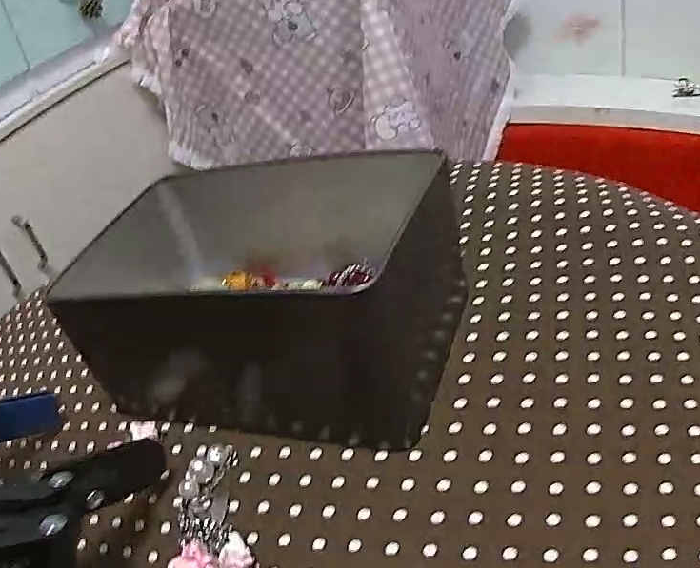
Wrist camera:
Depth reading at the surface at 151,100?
107.9 cm
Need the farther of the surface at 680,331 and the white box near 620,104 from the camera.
the white box near 620,104
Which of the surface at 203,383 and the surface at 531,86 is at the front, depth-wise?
the surface at 203,383
